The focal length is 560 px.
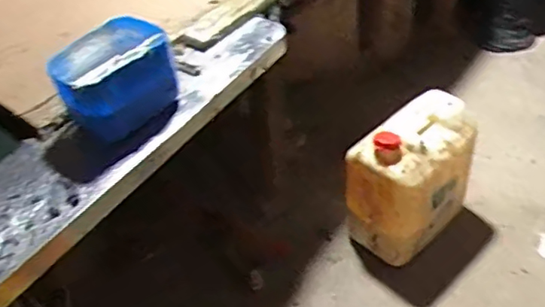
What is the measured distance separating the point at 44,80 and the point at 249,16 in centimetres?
46.5

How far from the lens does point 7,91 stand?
0.996 m

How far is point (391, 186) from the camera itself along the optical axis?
1393mm

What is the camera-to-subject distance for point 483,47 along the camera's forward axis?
7.314 ft

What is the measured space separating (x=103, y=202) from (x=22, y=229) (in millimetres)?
117

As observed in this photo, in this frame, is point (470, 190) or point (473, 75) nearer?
point (470, 190)

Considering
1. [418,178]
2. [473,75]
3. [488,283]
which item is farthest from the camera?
[473,75]

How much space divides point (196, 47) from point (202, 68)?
9.7 centimetres

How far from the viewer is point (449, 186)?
150.9cm

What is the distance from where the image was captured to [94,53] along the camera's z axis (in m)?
0.955

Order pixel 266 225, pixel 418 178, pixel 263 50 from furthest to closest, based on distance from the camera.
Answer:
1. pixel 266 225
2. pixel 418 178
3. pixel 263 50

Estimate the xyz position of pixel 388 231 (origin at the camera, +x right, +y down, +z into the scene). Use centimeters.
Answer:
(31.0, 20.8, 148.9)

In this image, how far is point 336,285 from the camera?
156.5 cm

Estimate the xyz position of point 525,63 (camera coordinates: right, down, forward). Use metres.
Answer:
(0.963, -0.343, 2.132)

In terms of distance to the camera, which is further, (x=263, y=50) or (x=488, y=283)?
(x=488, y=283)

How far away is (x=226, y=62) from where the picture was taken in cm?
110.7

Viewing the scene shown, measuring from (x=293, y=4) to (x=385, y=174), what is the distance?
0.471 m

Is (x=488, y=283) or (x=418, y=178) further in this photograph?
(x=488, y=283)

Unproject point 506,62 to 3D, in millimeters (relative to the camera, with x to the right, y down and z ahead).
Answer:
(905, -351, 2164)

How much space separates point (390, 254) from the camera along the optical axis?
1.521m

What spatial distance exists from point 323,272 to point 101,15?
95.2cm

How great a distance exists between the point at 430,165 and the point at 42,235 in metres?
0.926

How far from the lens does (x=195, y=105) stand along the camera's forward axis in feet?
3.319
